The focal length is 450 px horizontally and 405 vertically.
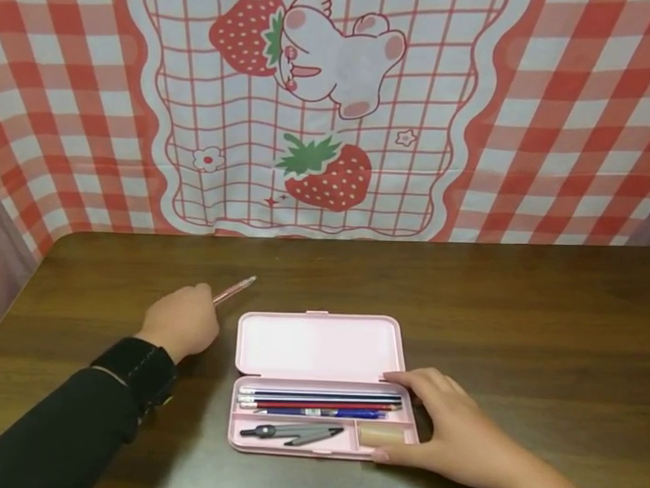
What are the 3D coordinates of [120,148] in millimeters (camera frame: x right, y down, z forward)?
(-303, -157, 624)

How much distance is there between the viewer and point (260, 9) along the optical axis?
516 millimetres

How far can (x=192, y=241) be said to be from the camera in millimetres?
755

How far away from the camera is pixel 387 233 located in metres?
0.759

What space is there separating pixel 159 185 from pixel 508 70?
499 millimetres

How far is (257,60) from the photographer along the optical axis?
0.557m

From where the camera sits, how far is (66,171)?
0.645 m

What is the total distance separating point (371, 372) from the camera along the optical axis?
555 mm

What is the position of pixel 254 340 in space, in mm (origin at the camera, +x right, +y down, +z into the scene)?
(-89, 134, 559)

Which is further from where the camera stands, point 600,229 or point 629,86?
point 600,229

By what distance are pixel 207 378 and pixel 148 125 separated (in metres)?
0.388

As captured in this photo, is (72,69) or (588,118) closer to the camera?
(72,69)

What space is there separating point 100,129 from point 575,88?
23.92 inches

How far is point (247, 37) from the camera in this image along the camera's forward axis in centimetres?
53.4

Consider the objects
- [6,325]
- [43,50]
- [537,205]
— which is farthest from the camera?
[537,205]

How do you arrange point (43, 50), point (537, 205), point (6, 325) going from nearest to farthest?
point (43, 50) → point (6, 325) → point (537, 205)

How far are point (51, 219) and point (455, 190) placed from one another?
64.8 cm

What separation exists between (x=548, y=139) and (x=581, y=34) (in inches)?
5.53

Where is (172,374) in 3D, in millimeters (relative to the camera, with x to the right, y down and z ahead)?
(-153, 146, 435)

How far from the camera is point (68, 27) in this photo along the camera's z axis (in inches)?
19.23

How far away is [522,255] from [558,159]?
0.576 ft

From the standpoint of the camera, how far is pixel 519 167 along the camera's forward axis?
2.195 feet
